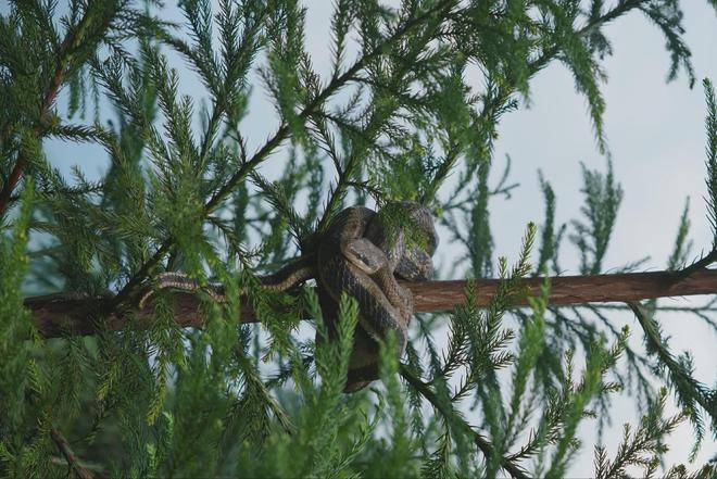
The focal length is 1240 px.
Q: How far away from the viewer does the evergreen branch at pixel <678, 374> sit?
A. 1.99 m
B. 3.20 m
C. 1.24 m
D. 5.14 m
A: C.
